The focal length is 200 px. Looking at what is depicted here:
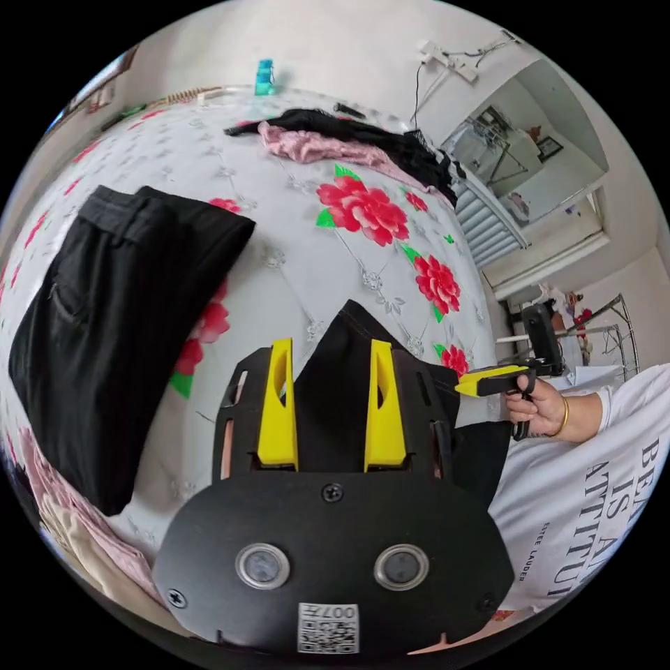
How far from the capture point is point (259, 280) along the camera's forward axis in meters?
0.19

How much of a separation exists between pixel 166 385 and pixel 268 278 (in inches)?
5.63

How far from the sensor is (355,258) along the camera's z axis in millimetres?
238

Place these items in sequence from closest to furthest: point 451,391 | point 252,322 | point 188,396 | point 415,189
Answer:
point 188,396, point 252,322, point 451,391, point 415,189

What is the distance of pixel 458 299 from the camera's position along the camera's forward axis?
0.968 feet

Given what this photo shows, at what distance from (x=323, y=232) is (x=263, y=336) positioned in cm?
16.0

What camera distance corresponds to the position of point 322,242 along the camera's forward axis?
229 mm

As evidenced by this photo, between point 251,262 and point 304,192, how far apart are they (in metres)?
0.16

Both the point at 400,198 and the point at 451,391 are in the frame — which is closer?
the point at 451,391

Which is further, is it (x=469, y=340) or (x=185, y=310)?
(x=469, y=340)

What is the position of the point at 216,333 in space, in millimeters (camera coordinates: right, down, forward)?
(-111, -8, 159)

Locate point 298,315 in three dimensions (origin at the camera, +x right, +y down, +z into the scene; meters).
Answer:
(-0.039, -0.026, 0.190)

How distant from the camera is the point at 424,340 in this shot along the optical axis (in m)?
0.24

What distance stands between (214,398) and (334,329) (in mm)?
128

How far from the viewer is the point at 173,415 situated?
0.407ft

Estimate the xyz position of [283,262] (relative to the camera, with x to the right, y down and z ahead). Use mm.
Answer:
(-60, -87, 202)

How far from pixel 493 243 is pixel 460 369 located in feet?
6.05

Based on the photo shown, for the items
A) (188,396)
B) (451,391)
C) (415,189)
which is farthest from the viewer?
(415,189)

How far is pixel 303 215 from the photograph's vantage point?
0.23 meters

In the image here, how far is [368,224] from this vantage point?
0.889 ft

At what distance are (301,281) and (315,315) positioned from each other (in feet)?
0.13

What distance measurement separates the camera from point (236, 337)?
16.4 centimetres

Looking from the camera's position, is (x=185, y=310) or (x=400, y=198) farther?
(x=400, y=198)
